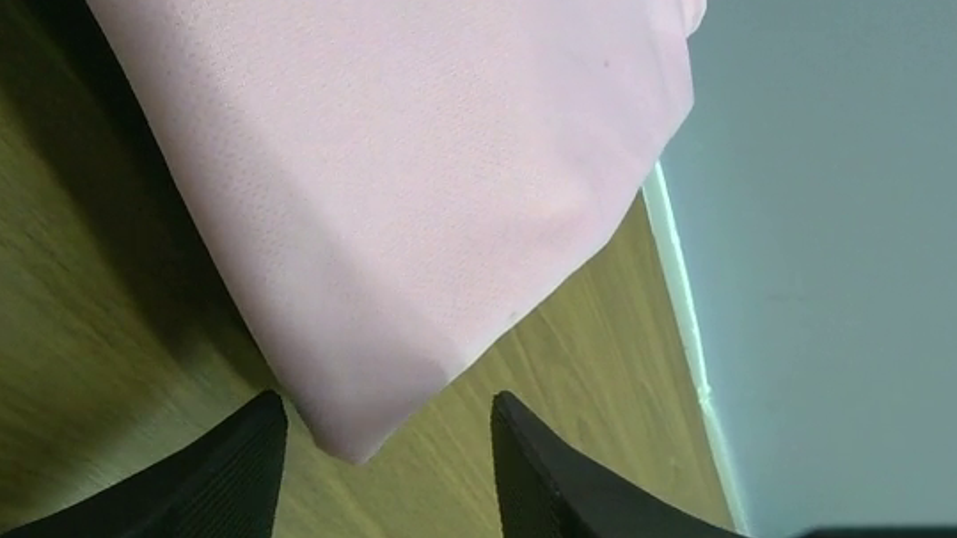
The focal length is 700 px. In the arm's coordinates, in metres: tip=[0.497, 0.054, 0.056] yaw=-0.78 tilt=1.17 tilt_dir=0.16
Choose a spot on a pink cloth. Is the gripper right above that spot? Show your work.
Pink cloth: pixel (414, 96)
Going straight down, the gripper lands at: (386, 400)
Offset right in the image: about -0.005 m (as if seen from straight overhead; perspective puts the point's pixel right of the landing spot)
Offset up in the image: about 0.061 m
Image right, in the arm's axes = (cos(yaw), sin(yaw)) = (cos(-0.78), sin(-0.78)) = (0.711, -0.703)
Image up, in the arm's axes = (-sin(yaw), cos(yaw)) = (0.703, 0.711)
Move = offset right * image right + offset up * image up = -0.005 * (0.711, -0.703) + 0.061 * (0.703, 0.711) = (0.039, 0.047) m
New position = tip + move = (0.497, 0.054) + (0.039, 0.047) = (0.536, 0.101) m
Distance to move = sqrt(0.039^2 + 0.047^2) = 0.061 m
Lined up (within 0.02 m)? 0.061 >= 0.02, so no
